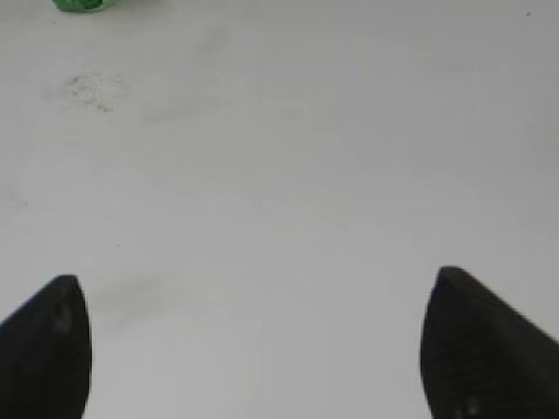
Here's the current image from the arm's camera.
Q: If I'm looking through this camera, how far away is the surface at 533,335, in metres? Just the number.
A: 0.097
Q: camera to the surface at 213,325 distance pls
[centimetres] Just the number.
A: 37.1
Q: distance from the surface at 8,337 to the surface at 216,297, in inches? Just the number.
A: 11.4
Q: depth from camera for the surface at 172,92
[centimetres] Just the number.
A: 47.4
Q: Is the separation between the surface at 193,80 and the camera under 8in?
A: No
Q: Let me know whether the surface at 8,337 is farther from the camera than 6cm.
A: Yes
